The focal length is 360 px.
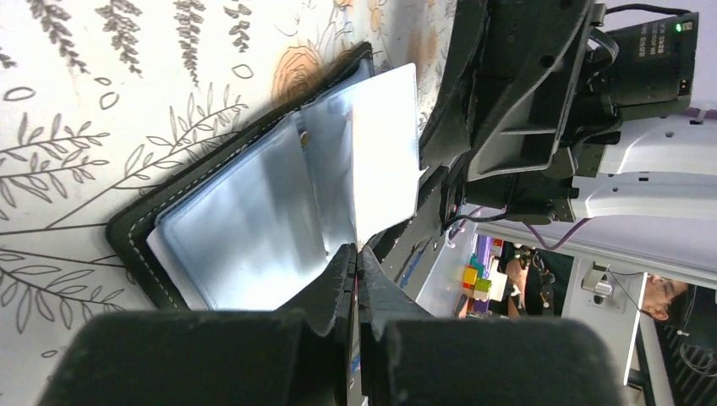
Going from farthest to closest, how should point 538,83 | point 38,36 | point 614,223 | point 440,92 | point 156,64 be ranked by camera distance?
point 614,223
point 440,92
point 538,83
point 156,64
point 38,36

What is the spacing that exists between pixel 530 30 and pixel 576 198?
0.265m

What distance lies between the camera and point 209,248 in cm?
12.0

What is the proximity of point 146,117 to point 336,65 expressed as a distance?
0.330ft

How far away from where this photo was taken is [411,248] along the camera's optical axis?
0.369 meters

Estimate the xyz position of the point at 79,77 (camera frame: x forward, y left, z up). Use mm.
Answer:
(79, 62, 29)

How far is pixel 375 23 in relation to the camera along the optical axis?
202 mm

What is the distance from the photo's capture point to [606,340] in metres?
0.990

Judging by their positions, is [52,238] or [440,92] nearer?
[52,238]

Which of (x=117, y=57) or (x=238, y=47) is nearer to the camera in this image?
(x=117, y=57)

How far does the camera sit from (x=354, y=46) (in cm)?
18.5

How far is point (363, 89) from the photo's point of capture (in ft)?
0.543

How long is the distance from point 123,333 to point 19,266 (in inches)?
2.65

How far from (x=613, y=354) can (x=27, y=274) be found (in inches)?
48.59

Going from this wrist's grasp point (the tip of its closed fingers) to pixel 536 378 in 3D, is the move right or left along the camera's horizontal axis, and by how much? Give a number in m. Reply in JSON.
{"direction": "right", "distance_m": 0.017}

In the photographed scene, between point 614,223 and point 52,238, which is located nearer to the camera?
point 52,238

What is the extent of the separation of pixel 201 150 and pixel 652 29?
0.303 metres

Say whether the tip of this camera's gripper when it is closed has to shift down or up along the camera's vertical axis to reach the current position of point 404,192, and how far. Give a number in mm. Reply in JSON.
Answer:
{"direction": "up", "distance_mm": 27}

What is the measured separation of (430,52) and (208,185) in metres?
0.246

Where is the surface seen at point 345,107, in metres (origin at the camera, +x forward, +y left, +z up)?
(0.164, 0.007, 0.045)

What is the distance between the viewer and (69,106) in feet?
0.259

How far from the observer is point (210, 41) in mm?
108

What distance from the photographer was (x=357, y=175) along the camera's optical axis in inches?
6.70

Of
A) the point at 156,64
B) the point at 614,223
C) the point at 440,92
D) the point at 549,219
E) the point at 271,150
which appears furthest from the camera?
the point at 614,223

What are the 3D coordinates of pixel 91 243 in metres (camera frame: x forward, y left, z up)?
(0.089, 0.066, -0.009)

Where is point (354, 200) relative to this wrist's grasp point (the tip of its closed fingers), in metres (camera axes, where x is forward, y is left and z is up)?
(0.024, 0.000, 0.022)

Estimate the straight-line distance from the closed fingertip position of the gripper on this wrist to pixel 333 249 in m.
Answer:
0.040
